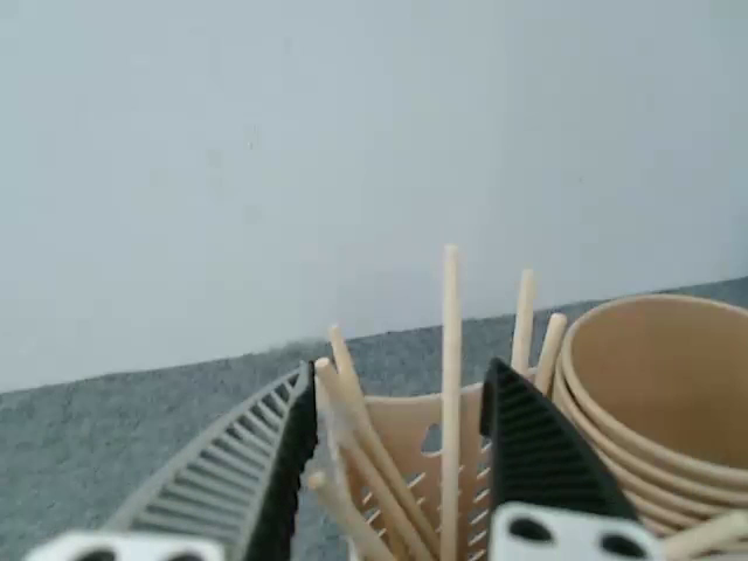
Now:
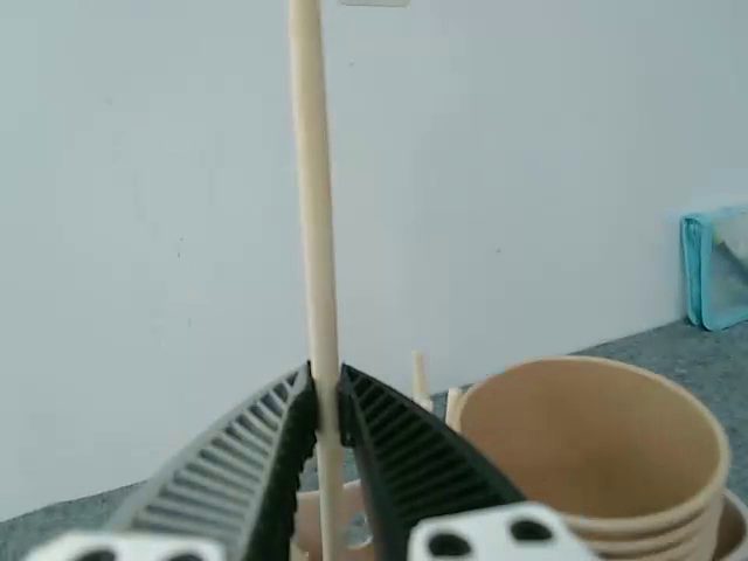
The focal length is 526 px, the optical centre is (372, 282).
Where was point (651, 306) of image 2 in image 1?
[730, 257]
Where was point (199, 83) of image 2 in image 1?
out of view
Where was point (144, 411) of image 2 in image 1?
[205, 298]
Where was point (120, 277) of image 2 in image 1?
[193, 160]
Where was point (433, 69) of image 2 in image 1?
out of view
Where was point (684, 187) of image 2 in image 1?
out of view
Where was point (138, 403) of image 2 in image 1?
[200, 289]
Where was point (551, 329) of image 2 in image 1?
[619, 267]
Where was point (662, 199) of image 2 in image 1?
out of view
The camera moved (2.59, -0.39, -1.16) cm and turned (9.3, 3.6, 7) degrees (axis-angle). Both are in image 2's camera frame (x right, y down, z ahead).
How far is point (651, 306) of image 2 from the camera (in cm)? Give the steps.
Same point in image 1: (730, 257)
Lens distortion: small
With the camera's turn undone = (730, 257) rotated by (-9.3, -3.6, -7) degrees = (683, 302)
Parallax in x = 683 - 651 = 32 px
Pixels from centre = 683 - 372 = 311 px
Depth = (focal length · move right - pixels from centre · move ahead) / parallax = (526 · 2.59 - 311 · (-1.16)) / 32 = (1362.34 - (-360.76)) / 32 = 1723.1 / 32 = 53.8 cm
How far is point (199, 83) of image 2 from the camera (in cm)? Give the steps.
Same point in image 1: out of view, so can't triangulate
Depth ≈ 35.1 cm
